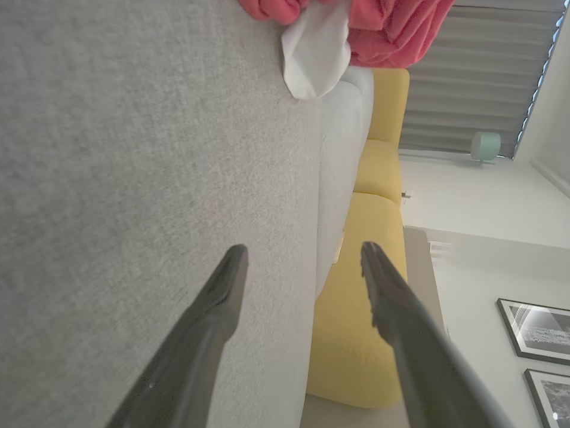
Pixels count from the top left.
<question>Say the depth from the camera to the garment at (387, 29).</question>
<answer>17.8 centimeters.</answer>
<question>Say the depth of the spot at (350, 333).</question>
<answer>88.6 centimeters.</answer>
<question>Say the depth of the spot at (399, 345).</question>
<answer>6.8 centimeters.</answer>
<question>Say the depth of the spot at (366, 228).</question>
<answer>142.9 centimeters.</answer>
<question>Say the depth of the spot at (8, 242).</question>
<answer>7.4 centimeters.</answer>
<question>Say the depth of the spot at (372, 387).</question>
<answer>87.5 centimeters.</answer>
